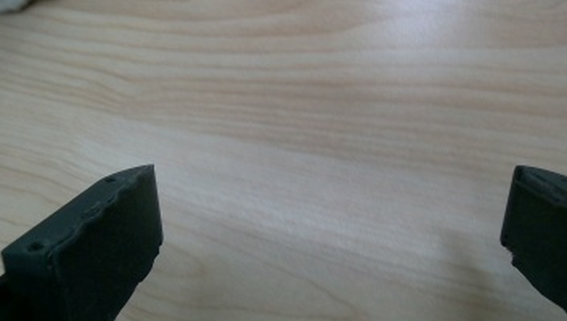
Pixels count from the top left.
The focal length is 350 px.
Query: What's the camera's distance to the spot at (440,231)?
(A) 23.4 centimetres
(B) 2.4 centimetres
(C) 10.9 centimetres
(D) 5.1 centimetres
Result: C
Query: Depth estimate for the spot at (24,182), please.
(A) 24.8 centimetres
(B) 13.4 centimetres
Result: B
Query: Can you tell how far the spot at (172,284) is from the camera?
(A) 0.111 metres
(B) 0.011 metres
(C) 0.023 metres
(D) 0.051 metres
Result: A
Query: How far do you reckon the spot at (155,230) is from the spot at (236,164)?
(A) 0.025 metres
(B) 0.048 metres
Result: B
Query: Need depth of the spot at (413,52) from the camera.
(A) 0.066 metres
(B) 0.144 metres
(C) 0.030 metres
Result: B
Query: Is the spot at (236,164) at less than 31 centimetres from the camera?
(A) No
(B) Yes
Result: B
